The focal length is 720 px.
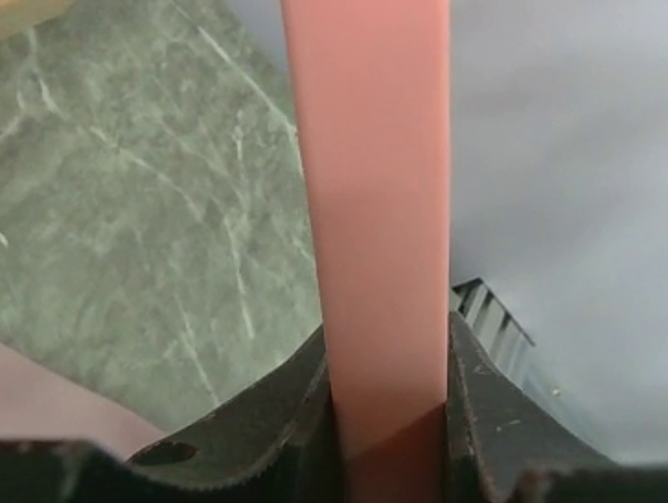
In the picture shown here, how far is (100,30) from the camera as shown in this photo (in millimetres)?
475

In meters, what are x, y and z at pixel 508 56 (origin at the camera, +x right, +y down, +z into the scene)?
(0.130, -0.145, 0.520)

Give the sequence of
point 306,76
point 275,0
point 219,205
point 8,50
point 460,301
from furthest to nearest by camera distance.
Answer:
point 460,301
point 275,0
point 219,205
point 8,50
point 306,76

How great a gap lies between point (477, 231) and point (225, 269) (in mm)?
252

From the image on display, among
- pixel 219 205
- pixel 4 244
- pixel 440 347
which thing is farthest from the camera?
pixel 219 205

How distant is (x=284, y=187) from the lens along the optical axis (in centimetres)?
54.1

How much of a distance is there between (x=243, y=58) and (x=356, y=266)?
1.640ft

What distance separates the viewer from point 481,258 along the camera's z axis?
653mm

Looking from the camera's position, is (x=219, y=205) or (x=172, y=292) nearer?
(x=172, y=292)

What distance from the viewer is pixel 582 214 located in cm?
57.9

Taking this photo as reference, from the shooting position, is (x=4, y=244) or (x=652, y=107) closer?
(x=4, y=244)

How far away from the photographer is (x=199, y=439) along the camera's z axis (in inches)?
3.23

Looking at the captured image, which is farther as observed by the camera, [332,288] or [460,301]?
[460,301]

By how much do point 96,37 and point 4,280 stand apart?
17.2cm

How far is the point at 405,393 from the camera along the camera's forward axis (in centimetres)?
9.4

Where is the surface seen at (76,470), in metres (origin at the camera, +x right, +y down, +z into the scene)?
(-0.012, 0.010, 0.036)

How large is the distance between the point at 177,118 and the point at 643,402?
0.506 metres

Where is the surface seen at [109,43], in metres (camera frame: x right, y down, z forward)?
(-0.141, -0.133, 0.478)

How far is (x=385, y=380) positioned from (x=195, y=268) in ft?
1.253

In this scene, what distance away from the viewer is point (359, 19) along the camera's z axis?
67mm

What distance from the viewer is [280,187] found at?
538 mm

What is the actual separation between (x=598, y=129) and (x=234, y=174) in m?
0.272

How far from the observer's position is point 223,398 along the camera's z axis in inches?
17.56
